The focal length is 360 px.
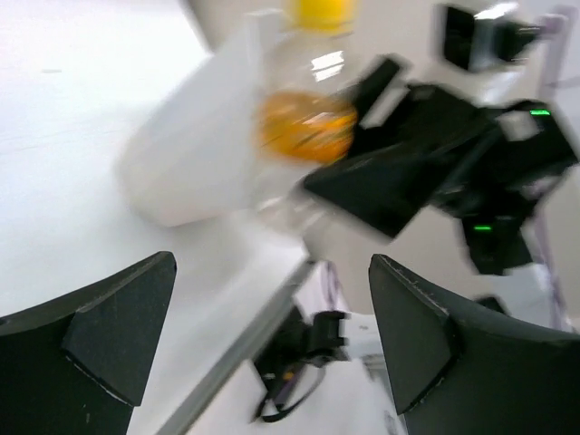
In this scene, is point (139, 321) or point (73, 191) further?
point (73, 191)

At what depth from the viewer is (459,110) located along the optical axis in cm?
23.0

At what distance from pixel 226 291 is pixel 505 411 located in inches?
22.48

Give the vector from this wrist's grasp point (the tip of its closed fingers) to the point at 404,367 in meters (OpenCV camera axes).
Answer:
(0.042, 0.027, -0.044)

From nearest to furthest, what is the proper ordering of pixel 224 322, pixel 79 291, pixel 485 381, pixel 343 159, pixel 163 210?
pixel 485 381 < pixel 79 291 < pixel 343 159 < pixel 163 210 < pixel 224 322

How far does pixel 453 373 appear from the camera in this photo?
2.95 inches

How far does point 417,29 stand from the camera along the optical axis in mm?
688

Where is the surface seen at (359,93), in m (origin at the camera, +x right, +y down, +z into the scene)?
(0.060, -0.100, 0.278)

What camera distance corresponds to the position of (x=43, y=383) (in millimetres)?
72

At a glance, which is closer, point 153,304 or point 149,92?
point 153,304

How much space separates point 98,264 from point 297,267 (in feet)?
1.499

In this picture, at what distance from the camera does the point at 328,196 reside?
221 mm

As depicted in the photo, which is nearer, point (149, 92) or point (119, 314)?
point (119, 314)

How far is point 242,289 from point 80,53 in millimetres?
450

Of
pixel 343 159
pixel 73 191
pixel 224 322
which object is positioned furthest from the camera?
pixel 224 322

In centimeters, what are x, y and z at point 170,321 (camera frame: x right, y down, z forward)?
(-16.0, 14.3, 50.5)

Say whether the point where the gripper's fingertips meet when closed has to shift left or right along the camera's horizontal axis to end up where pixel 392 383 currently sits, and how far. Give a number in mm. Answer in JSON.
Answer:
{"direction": "right", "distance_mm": 42}

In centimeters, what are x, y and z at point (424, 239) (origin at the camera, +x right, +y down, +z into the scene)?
(31.9, 4.2, 80.1)

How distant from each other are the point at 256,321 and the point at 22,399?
60.0cm

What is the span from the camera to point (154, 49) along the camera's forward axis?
0.642 m

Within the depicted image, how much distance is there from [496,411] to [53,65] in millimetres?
589

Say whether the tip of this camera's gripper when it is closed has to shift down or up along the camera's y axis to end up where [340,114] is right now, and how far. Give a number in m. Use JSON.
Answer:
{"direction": "up", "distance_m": 0.082}

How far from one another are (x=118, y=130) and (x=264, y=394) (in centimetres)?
48.6

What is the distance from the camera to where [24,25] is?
17.99 inches

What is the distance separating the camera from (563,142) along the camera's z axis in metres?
0.262

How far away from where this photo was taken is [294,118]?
0.207 metres

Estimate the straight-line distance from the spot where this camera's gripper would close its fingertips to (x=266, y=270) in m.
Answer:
0.573
